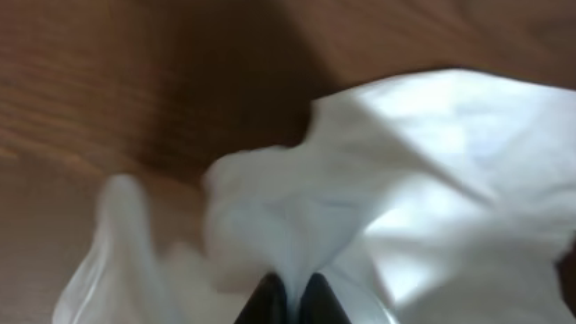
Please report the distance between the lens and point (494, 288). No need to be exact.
43 cm
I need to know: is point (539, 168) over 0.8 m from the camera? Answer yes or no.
no
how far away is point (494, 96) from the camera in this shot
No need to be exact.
46 cm
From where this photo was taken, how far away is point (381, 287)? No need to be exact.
40 cm
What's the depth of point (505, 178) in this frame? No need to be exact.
46 cm
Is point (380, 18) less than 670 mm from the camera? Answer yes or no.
yes
